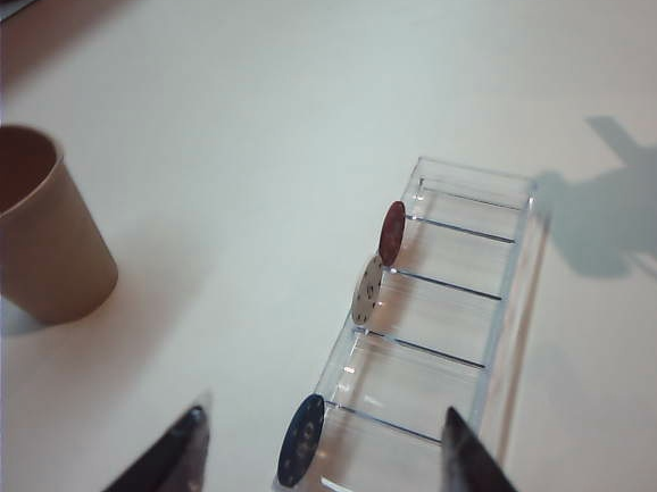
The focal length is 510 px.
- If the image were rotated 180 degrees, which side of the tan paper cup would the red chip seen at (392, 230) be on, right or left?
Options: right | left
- left
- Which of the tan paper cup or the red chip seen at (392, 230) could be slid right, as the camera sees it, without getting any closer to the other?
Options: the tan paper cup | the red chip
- the red chip
